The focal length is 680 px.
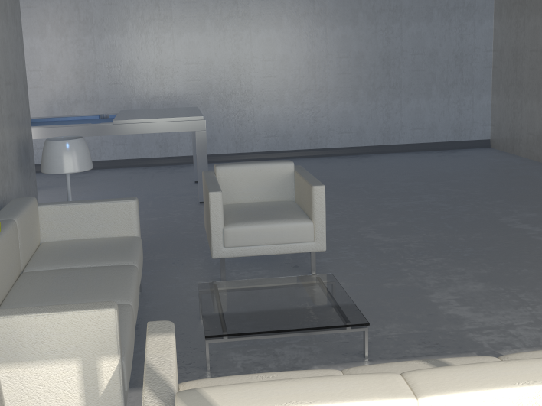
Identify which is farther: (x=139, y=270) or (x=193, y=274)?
(x=193, y=274)

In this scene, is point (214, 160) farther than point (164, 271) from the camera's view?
Yes

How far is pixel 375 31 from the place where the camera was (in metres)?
8.91

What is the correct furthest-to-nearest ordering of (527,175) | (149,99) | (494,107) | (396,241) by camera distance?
(494,107)
(149,99)
(527,175)
(396,241)

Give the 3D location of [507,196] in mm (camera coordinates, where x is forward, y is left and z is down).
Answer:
(6537, -2226, -62)

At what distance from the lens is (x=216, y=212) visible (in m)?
4.29

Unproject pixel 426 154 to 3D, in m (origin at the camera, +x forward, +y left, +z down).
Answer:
(9.12, -2.05, -0.65)

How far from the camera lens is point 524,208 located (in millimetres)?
6086

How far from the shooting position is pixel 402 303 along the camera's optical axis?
3963 mm

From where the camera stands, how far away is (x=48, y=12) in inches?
324

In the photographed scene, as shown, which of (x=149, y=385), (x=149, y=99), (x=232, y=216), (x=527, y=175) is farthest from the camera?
(x=149, y=99)

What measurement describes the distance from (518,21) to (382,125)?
2.09 metres

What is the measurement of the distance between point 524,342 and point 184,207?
12.2ft

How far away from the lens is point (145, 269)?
467cm

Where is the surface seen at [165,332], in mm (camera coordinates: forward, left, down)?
(2176, 337, 413)

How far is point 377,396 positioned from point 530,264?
3.29 meters

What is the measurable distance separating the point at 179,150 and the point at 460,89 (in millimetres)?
3868

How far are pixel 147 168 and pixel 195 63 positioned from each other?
1.49 meters

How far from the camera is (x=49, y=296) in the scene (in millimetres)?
3122

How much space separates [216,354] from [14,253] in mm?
1125

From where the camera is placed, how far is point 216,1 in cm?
852

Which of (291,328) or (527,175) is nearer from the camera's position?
(291,328)

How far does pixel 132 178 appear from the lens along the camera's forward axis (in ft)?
26.4
